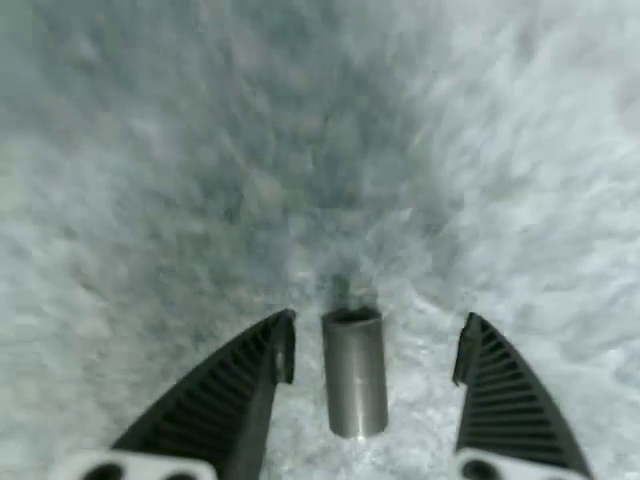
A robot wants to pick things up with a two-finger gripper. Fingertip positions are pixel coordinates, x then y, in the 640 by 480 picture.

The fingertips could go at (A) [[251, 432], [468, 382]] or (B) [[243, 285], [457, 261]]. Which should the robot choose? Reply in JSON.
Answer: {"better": "A", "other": "misses"}

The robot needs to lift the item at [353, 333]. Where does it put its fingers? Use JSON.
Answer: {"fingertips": [[246, 369], [460, 360]]}

